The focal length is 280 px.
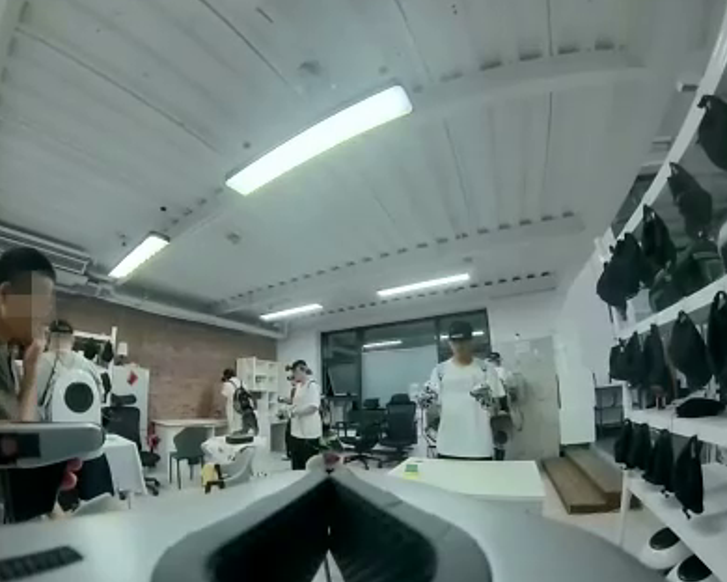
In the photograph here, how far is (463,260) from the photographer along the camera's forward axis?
3.872 metres

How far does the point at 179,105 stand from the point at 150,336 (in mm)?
3583

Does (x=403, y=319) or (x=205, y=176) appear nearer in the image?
(x=205, y=176)

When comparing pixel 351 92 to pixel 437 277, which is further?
pixel 437 277

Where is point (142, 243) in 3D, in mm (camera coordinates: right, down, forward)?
(-1959, -494, 2114)

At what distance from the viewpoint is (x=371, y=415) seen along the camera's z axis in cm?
443.7

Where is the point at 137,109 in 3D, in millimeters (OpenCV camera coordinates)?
(-1387, -1232, 1350)

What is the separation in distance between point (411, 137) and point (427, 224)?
4.007ft

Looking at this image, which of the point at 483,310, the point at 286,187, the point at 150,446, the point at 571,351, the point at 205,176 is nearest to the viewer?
the point at 205,176

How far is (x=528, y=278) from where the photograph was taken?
4.433m

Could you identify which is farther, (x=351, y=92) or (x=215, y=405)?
(x=215, y=405)

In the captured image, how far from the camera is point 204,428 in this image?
2.840m

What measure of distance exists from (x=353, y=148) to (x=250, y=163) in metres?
0.788

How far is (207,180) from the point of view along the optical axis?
2093mm

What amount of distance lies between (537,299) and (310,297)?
372.3 cm

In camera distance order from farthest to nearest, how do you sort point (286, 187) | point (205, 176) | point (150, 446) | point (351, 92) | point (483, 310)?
1. point (483, 310)
2. point (150, 446)
3. point (286, 187)
4. point (205, 176)
5. point (351, 92)

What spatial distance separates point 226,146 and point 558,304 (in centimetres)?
482.0

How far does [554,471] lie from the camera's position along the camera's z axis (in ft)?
8.818

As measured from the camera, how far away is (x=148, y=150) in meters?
1.667

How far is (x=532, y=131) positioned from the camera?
1.842 meters

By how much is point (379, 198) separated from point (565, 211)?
2.038m

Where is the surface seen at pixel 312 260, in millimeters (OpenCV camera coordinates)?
(-660, -409, 3641)

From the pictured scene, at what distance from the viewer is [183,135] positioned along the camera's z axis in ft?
5.389
